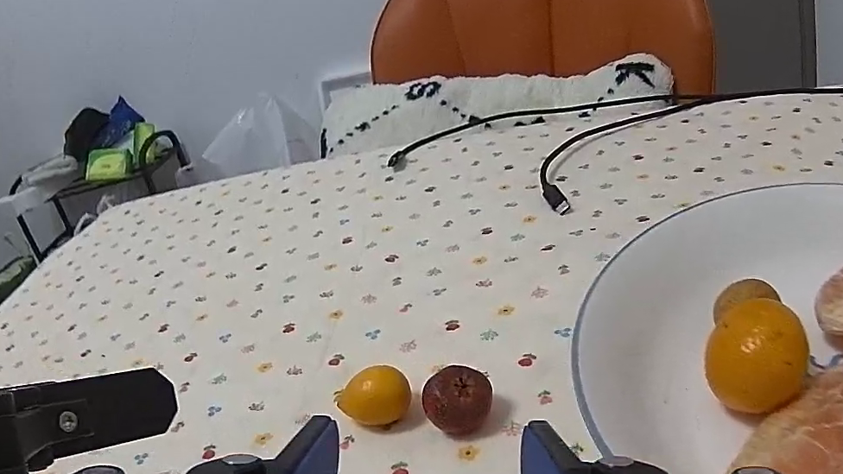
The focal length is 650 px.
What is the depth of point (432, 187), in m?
0.441
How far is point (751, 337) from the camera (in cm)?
19.3
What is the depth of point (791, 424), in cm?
17.8
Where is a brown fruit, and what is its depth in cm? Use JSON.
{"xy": [454, 399], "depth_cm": 23.4}
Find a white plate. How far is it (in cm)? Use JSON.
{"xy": [647, 399], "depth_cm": 21.3}
